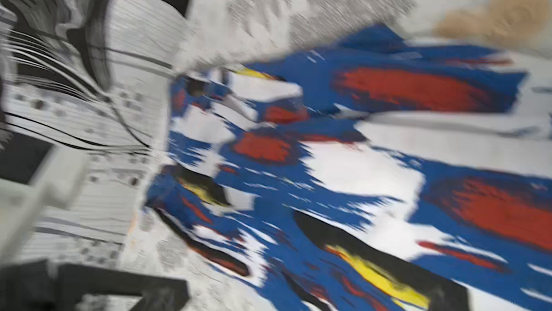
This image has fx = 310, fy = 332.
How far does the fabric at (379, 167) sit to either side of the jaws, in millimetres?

70 to the right

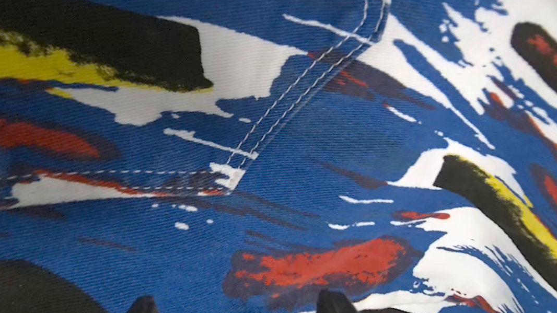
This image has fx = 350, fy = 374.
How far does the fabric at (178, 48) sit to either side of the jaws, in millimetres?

17 to the left

